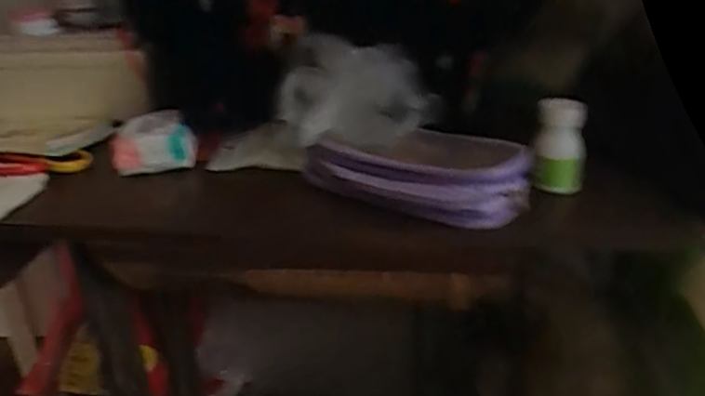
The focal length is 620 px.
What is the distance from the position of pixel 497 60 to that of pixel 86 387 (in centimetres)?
78.6

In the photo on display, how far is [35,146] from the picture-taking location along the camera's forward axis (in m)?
0.693

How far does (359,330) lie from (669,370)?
58.7 centimetres

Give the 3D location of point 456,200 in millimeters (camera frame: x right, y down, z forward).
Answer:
(88, 2, 531)

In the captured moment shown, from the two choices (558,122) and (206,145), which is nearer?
(558,122)

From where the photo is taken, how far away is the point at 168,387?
1.063 metres

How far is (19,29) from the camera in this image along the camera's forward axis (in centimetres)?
74.7

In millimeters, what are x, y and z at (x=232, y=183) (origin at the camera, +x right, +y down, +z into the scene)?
(-130, -16, 677)

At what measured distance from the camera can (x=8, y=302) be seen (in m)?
1.162

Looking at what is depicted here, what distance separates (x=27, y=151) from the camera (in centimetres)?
70.1

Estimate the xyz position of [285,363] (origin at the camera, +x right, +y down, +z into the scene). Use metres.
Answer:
(-0.127, 0.310, 1.169)

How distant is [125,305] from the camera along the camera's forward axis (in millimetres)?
1002

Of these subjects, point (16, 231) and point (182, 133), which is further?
point (182, 133)

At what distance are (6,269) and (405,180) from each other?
16.08 inches

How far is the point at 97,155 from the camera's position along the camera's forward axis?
70.3cm

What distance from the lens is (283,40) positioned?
744mm

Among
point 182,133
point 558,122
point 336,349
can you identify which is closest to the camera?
point 558,122

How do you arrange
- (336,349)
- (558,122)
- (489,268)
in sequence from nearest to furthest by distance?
1. (558,122)
2. (489,268)
3. (336,349)

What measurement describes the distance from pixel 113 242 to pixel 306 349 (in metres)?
0.618

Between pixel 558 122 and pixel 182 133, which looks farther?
pixel 182 133

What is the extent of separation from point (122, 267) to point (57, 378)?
43.9 cm

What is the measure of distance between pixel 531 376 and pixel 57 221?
0.617 m

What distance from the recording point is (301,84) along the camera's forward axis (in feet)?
2.261
